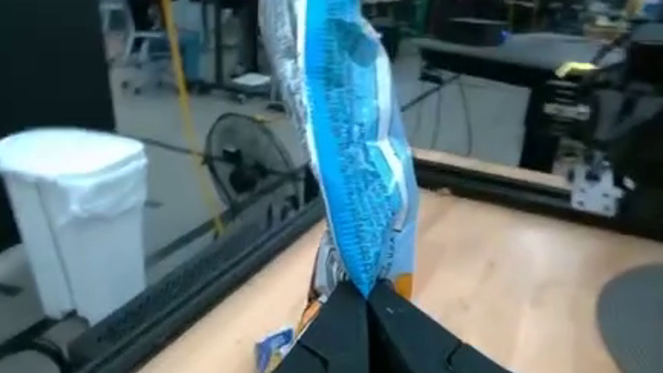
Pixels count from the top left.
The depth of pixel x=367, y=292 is 9.9 cm.
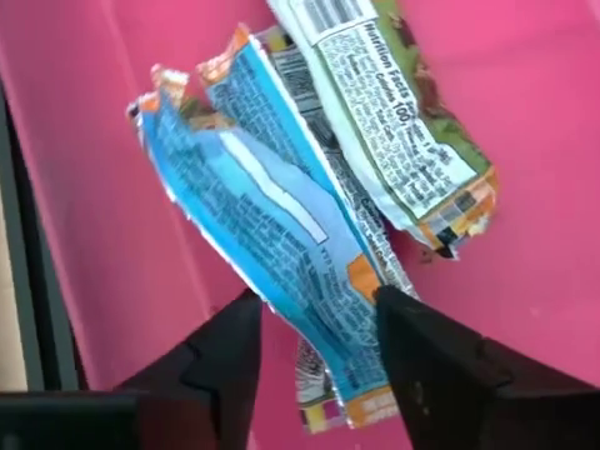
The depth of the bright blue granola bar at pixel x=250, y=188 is 10.9 cm.
